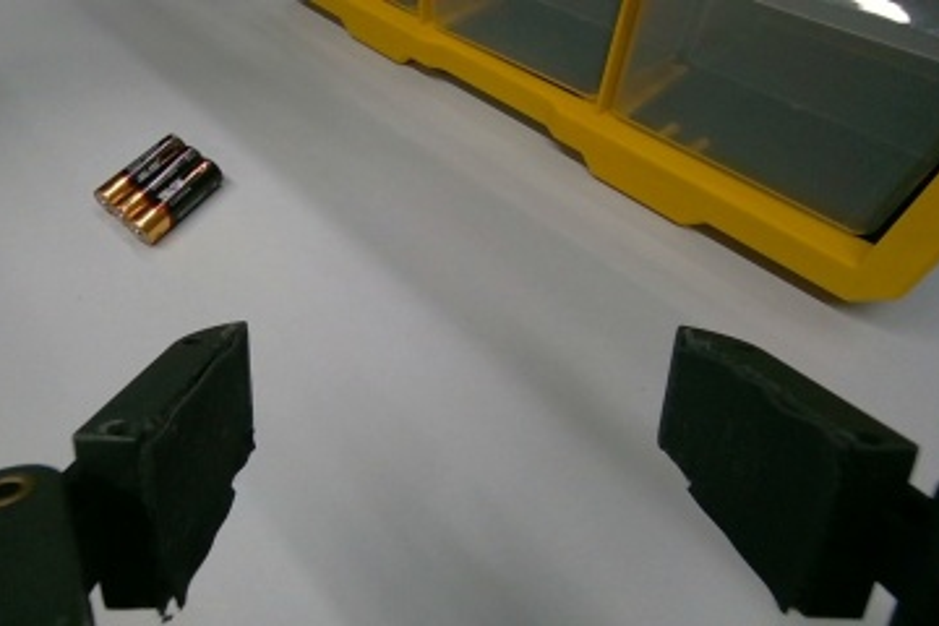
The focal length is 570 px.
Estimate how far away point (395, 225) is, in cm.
25.6
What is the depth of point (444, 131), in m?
0.296
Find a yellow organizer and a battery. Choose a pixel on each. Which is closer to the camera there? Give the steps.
Yellow organizer: pixel (757, 110), depth ~ 21.2 cm
Battery: pixel (191, 186), depth ~ 26.1 cm
Compare the depths: 21.2 < 26.1
Closer: yellow organizer
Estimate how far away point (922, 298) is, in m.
0.218
